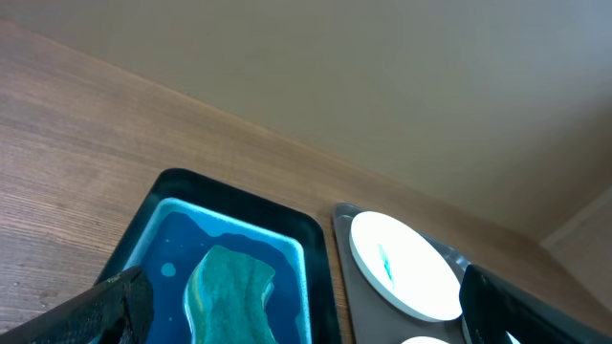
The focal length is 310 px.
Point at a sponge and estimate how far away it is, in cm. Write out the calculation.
Position in the image: (234, 296)
Edges: (185, 294), (269, 294)
Size in the image = 269 - 185 = 84 px
True size ≈ 7.0 cm
Depth = focal length × true size / size in the image = 310 × 7.0 / 84 = 25.8 cm
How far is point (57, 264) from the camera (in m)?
0.23
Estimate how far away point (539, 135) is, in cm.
71.7
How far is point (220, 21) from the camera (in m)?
0.51
